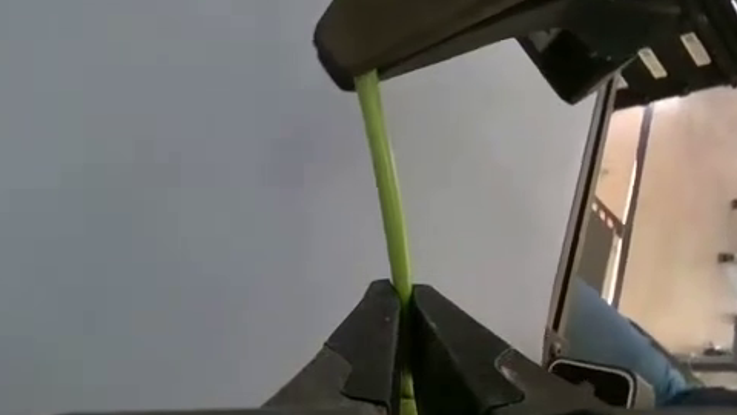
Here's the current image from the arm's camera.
Of the spot at <140, 405> and the spot at <407, 388>, the more remote from the camera is the spot at <140, 405>.
Of the spot at <106, 280> and the spot at <673, 128>, the more remote from the camera is the spot at <673, 128>.
Of the spot at <699, 48> and the spot at <28, 179>, the more remote from the camera is the spot at <699, 48>.
The z-distance from the camera to the spot at <660, 145> is 232 centimetres.
Straight-line distance, the spot at <106, 280> to the spot at <140, 405>: 4 centimetres.
